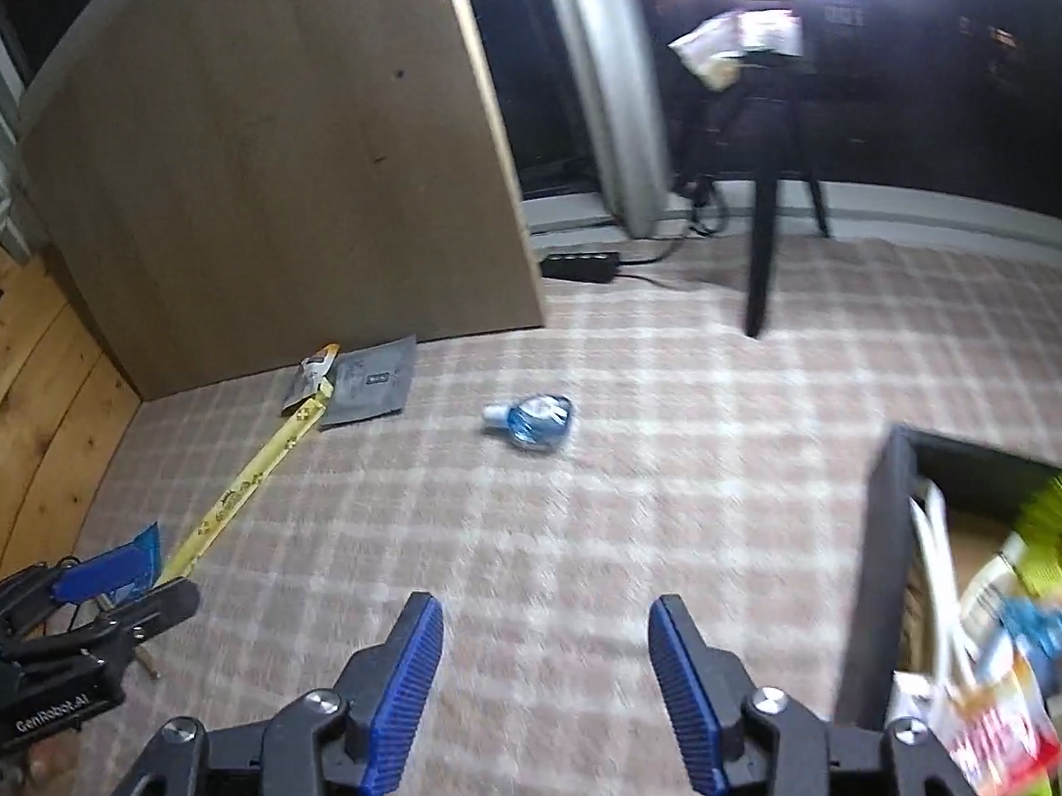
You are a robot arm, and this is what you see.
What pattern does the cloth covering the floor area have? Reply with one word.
Plaid
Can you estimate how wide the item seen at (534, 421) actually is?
About 0.032 m
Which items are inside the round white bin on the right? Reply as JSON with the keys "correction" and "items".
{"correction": "The container on the right is a dark box with straight sides, not a round white bin.", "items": "A jumble of things, including white tube-like pieces, something bright green and a red and white packet."}
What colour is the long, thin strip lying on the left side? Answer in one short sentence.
The long, thin strip is yellow.
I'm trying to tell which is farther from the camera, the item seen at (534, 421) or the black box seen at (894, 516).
The item seen at (534, 421)
